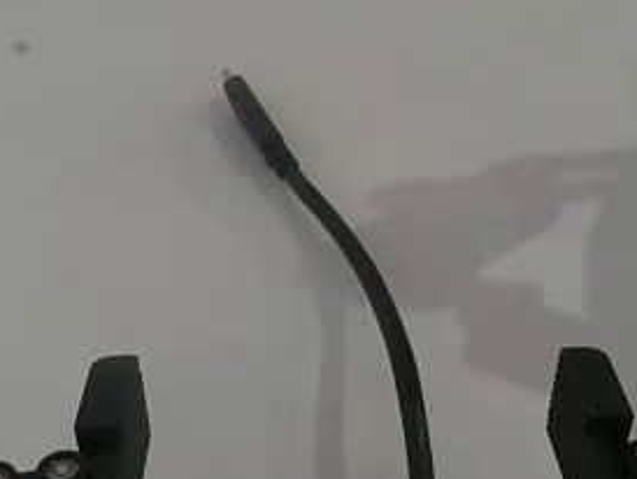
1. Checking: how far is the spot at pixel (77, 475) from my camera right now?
about 145 mm
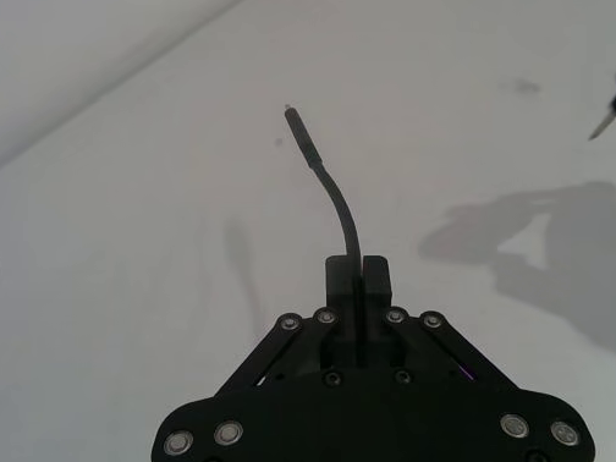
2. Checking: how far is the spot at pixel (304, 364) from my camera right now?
about 127 mm
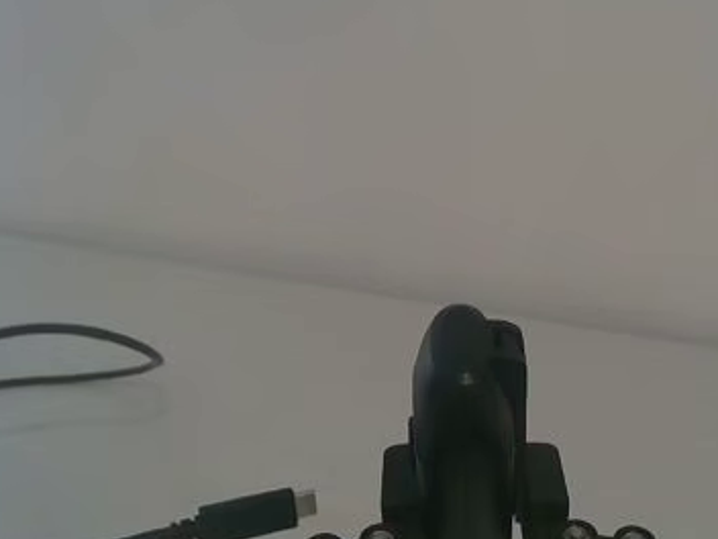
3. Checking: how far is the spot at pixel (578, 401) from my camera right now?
about 485 mm
